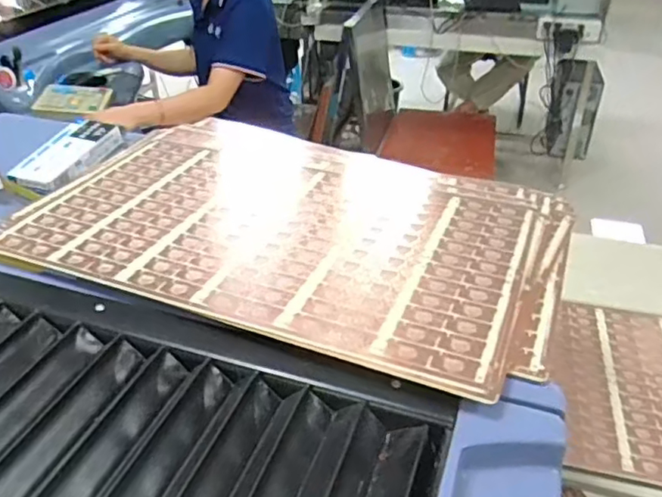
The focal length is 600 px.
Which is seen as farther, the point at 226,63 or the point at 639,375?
the point at 226,63

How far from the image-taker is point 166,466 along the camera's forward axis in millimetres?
420

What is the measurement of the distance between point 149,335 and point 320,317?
0.483 feet

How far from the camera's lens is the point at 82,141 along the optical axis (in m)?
0.79

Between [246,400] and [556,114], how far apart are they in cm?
228.3

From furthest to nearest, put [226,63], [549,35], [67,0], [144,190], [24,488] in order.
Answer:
[549,35] > [67,0] > [226,63] > [144,190] > [24,488]

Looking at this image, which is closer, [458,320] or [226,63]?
[458,320]

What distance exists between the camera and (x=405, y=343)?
1.576 ft

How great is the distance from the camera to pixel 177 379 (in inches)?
19.08

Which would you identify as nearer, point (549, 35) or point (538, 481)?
point (538, 481)

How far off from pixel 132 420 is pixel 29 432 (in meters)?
0.07

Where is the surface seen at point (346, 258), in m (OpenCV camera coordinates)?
(0.015, 0.010, 0.582)

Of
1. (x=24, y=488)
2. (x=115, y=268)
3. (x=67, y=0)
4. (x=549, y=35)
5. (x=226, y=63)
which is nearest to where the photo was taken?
(x=24, y=488)

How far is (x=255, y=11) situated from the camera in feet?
4.89

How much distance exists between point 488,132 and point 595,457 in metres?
1.90

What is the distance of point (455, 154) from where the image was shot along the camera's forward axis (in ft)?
7.33

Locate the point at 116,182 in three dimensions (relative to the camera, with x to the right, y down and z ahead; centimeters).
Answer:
(-25.9, -8.0, 71.6)

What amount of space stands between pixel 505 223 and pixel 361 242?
0.517 feet

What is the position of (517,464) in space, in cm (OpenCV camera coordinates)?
(12.9, 14.9, 41.9)

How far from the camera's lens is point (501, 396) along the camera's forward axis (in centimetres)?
45.0

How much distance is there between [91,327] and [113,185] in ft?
0.80

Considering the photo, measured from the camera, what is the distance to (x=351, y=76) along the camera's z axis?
2062 mm

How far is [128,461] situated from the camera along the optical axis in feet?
1.39
